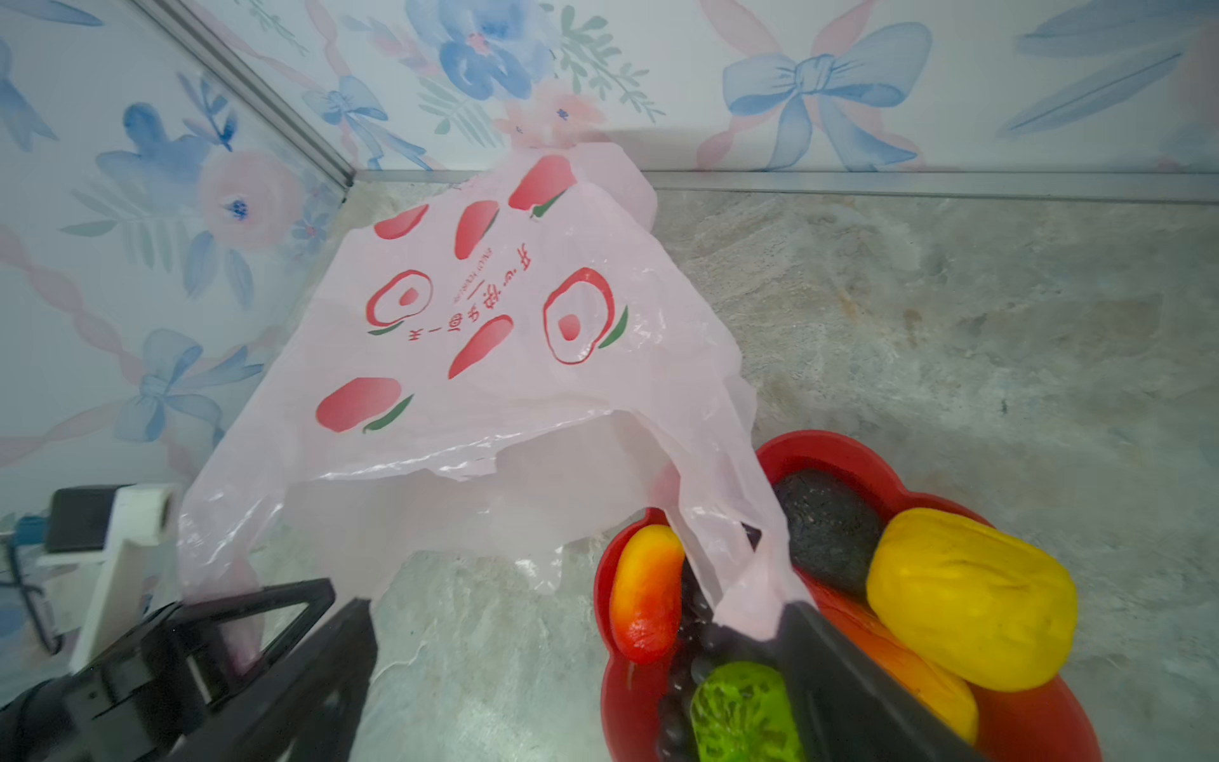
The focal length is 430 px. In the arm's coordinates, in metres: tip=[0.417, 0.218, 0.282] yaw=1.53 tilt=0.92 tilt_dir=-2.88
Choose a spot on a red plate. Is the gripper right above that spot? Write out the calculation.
Red plate: at (1035, 723)
Going straight down, the gripper lands at: (691, 588)
Error right in the image ~ 0.165 m
Error up in the image ~ -0.056 m
Image right, in the arm's axes = (cos(yaw), sin(yaw)) = (cos(1.53), sin(1.53)) = (0.041, 0.999)
Image up, in the arm's axes = (-sin(yaw), cos(yaw)) = (-0.999, 0.041)
Move = error right * image right + error up * image up = 0.165 * (0.041, 0.999) + (-0.056) * (-0.999, 0.041) = (0.063, 0.163) m
New position = tip + move = (0.417, 0.218) + (0.063, 0.163) = (0.480, 0.381) m
Distance to move = sqrt(0.063**2 + 0.163**2) = 0.175 m
Lined up (within 0.02 m)? 0.175 >= 0.02, so no
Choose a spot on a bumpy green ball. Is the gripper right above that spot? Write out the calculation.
Bumpy green ball: at (743, 721)
Going straight down, the gripper lands at: (691, 588)
Error right in the image ~ 0.026 m
Error up in the image ~ -0.054 m
Image right, in the arm's axes = (cos(yaw), sin(yaw)) = (cos(1.53), sin(1.53)) = (0.041, 0.999)
Image up, in the arm's axes = (-sin(yaw), cos(yaw)) = (-0.999, 0.041)
Move = error right * image right + error up * image up = 0.026 * (0.041, 0.999) + (-0.054) * (-0.999, 0.041) = (0.055, 0.024) m
New position = tip + move = (0.417, 0.218) + (0.055, 0.024) = (0.472, 0.242) m
Distance to move = sqrt(0.055**2 + 0.024**2) = 0.060 m
Lined up (within 0.02 m)? 0.060 >= 0.02, so no
